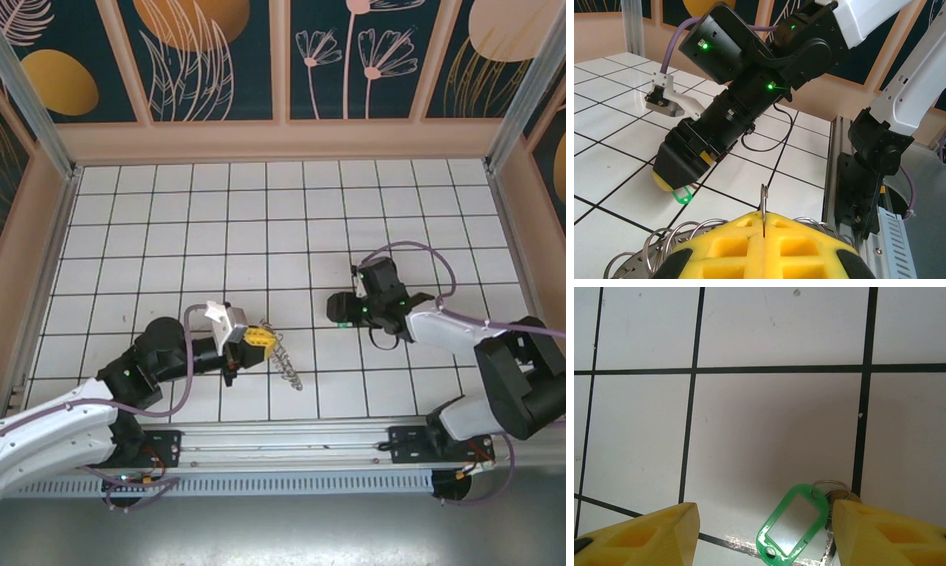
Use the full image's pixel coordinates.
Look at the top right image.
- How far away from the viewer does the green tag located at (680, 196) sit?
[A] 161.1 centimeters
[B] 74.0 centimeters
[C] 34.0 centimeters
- [C]
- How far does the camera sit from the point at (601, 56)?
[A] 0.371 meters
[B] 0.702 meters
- [B]
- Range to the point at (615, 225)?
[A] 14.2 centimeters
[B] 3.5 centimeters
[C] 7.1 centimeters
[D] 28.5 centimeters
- [D]
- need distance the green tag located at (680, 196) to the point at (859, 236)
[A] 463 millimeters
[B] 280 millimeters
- [B]
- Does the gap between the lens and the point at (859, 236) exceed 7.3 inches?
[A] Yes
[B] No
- [A]
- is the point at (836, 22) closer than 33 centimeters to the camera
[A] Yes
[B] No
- [A]
